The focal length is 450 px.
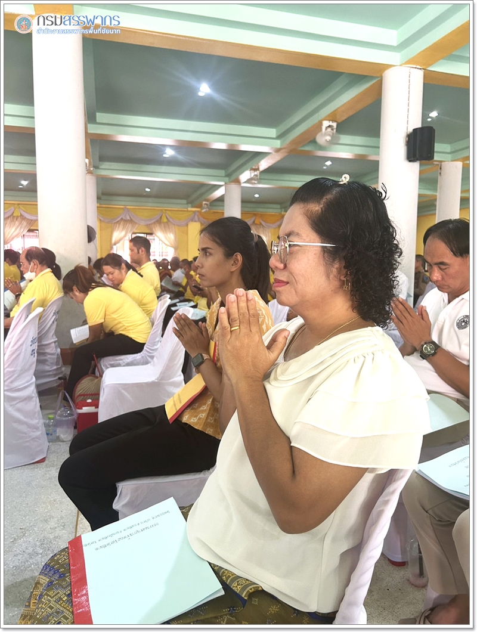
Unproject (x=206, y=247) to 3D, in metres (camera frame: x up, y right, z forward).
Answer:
(0.26, -0.12, 1.73)

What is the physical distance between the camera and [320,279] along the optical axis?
89cm

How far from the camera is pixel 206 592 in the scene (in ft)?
2.61

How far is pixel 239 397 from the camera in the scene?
0.81m

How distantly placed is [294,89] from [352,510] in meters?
5.65

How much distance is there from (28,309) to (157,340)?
948 millimetres

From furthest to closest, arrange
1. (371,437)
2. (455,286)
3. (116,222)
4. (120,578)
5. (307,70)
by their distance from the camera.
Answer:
(116,222) → (307,70) → (455,286) → (120,578) → (371,437)

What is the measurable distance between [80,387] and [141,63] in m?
3.63

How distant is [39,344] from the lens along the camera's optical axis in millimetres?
3258

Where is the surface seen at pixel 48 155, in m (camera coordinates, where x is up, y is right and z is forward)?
(1.07, -1.27, 3.02)

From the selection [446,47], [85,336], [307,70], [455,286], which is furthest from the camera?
[307,70]

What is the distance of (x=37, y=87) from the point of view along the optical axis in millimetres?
3008

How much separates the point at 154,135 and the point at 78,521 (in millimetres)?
6267

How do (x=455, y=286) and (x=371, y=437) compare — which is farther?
(x=455, y=286)

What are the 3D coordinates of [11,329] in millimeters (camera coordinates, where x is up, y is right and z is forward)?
(-66, -1117, 2213)

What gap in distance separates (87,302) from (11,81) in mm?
3171

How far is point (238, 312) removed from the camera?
876 millimetres

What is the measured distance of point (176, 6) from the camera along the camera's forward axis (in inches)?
133

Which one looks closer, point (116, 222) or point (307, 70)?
point (307, 70)

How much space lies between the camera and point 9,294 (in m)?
3.84

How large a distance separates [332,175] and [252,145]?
354 cm

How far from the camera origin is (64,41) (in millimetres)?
2883

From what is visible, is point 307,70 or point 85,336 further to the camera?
point 307,70
